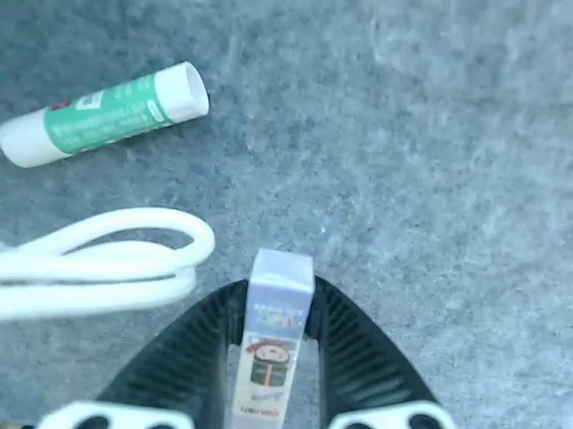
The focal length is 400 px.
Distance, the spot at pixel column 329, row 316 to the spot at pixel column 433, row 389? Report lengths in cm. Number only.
11.9

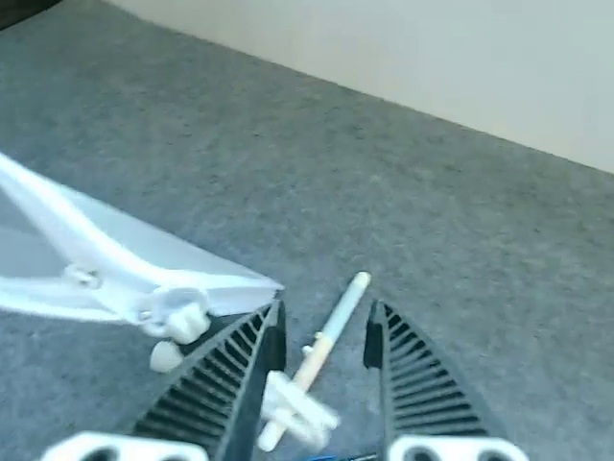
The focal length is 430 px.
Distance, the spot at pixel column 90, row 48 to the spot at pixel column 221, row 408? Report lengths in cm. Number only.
58.4

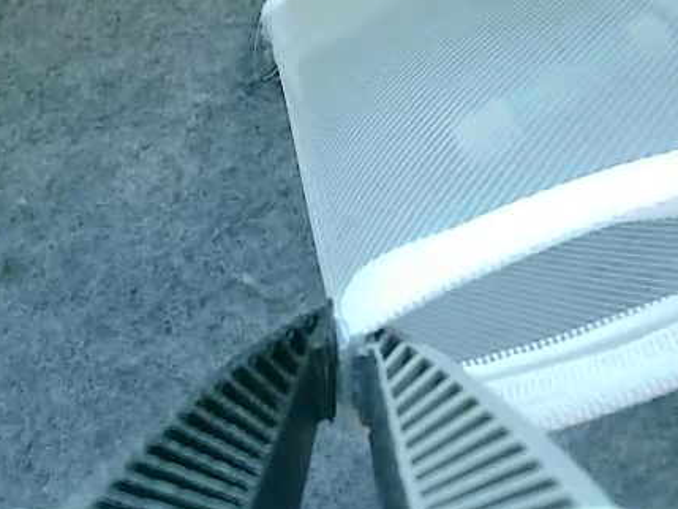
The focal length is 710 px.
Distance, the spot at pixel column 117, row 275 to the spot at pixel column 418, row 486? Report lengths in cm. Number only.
21.9

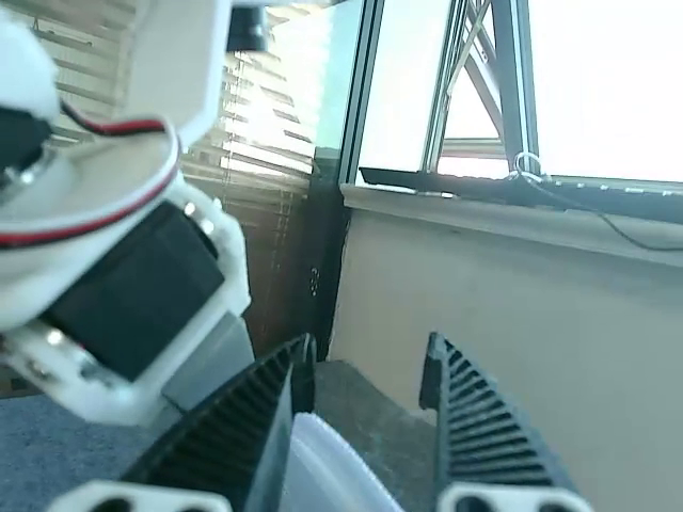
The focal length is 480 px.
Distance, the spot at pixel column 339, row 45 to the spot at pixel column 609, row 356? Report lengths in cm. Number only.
53.8

